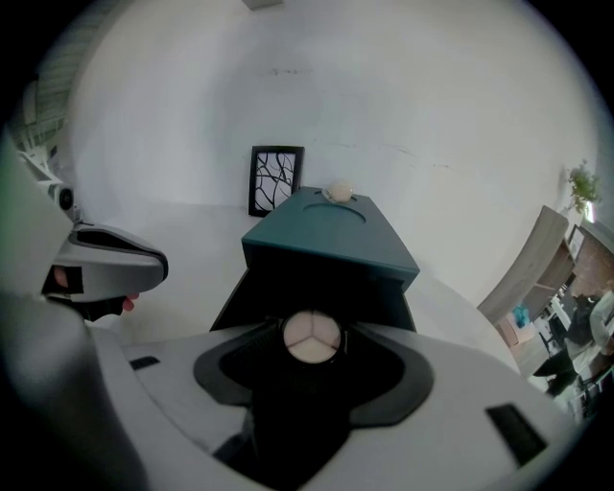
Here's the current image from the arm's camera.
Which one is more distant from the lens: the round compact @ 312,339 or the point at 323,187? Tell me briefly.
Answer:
The point at 323,187 is deeper.
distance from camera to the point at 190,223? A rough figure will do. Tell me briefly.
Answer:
0.27 metres or so.
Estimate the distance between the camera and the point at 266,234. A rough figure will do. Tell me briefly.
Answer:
It's roughly 0.12 metres from the lens.
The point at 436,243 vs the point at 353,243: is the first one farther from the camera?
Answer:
Yes.
